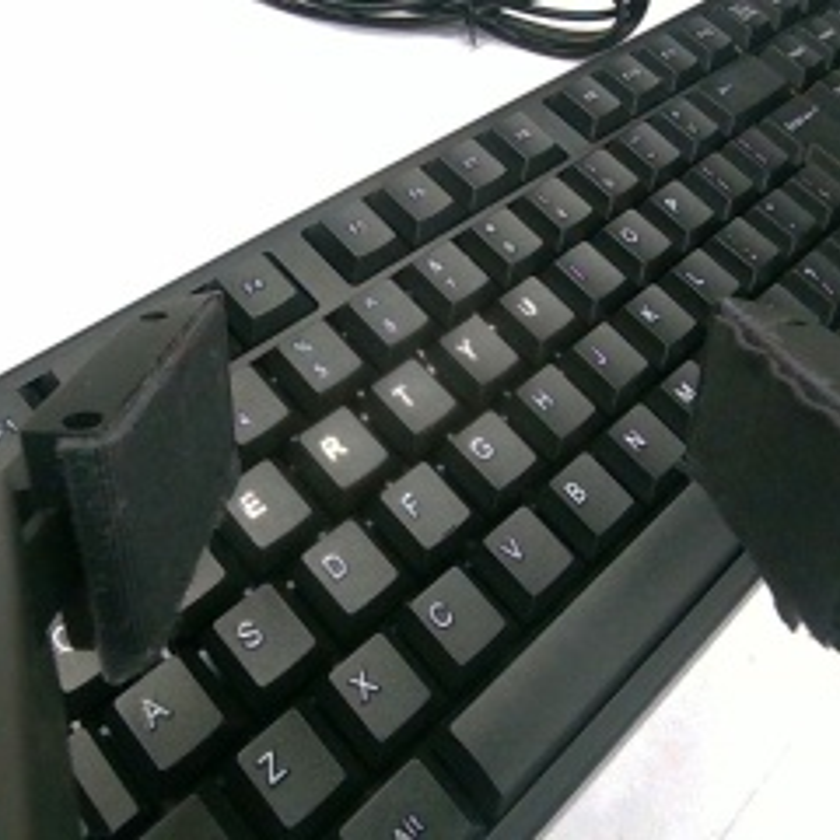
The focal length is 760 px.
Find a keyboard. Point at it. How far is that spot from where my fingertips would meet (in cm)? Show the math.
Where the fingertips would meet: at (446, 387), depth ≈ 10.8 cm
Keyboard: at (470, 575), depth ≈ 14.2 cm
Forward = object depth − fingertip depth = 14.2 − 10.8 = 3.4 cm
Right of the fingertips ≈ 0.6 cm
Down from the fingertips ≈ 3.4 cm
Distance = √(forward² + right² + down²) = √(3.4² + 0.6² + 3.4²) = 4.8 cm
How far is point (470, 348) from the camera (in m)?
0.163
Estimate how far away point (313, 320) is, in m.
0.164
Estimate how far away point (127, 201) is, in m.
0.194
